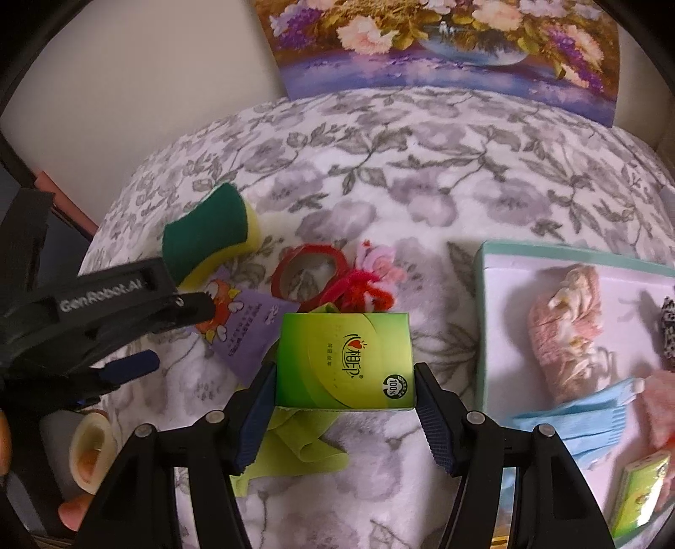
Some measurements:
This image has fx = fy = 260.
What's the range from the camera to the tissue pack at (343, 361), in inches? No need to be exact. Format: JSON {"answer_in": 4}
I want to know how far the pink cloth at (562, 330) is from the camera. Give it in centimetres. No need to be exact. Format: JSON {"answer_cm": 11}
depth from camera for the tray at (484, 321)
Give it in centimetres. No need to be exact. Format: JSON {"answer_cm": 12}
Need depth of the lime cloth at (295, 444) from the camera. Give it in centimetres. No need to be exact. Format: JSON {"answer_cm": 13}
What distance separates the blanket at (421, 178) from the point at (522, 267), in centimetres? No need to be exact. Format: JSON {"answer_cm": 12}
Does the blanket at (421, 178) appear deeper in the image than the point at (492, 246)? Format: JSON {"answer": true}
